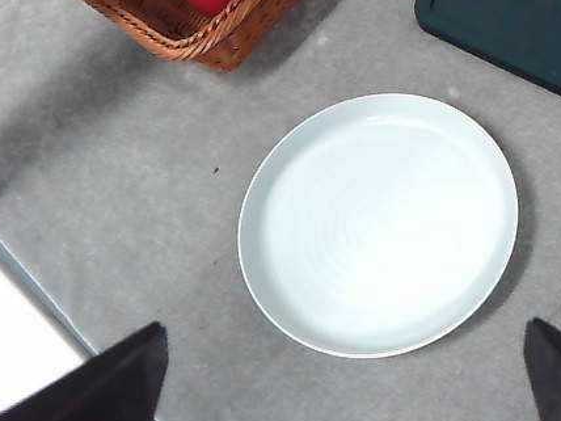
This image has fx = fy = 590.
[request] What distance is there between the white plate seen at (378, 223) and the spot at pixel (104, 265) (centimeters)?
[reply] about 21.4 centimeters
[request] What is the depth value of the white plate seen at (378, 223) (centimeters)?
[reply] about 39.0 centimeters
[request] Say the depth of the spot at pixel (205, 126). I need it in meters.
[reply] about 0.489 meters
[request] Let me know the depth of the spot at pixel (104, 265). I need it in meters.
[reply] about 0.467 meters
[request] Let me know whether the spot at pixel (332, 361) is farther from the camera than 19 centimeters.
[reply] yes
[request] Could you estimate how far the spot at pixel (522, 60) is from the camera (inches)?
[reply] about 15.5 inches
